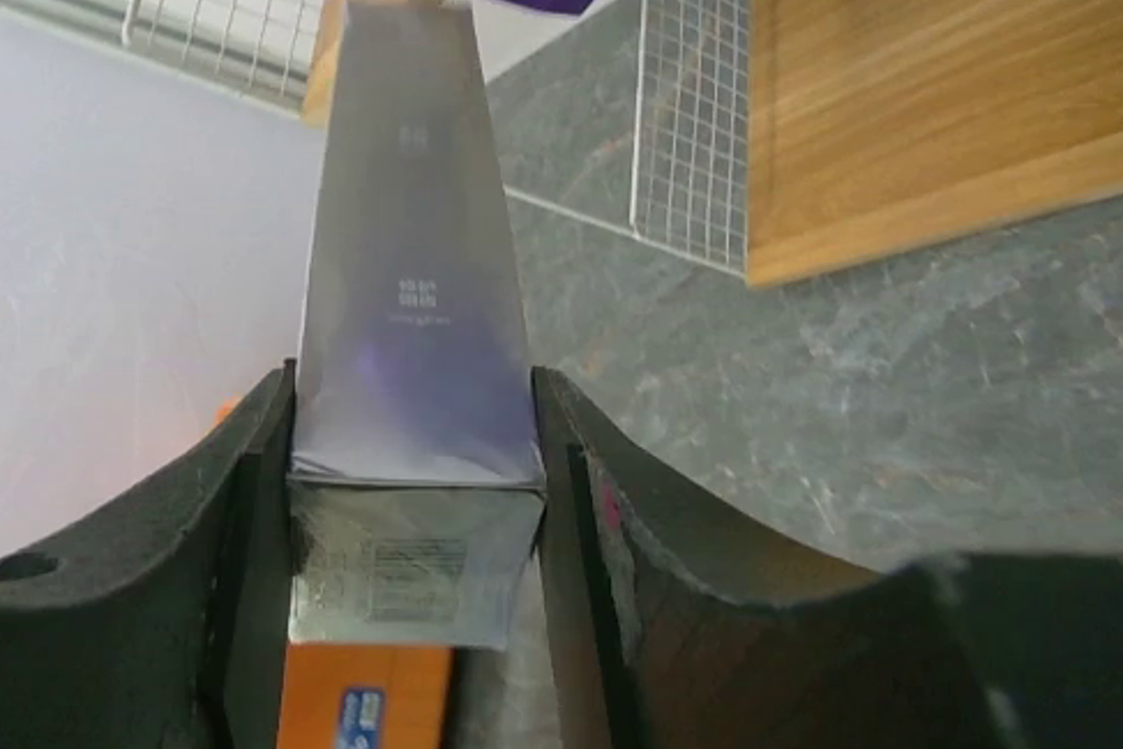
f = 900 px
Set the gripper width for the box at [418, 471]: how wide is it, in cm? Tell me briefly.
The box at [418, 471] has a width of 3.4 cm.
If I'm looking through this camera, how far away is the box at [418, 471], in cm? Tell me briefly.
The distance from the camera to the box at [418, 471] is 11.9 cm.
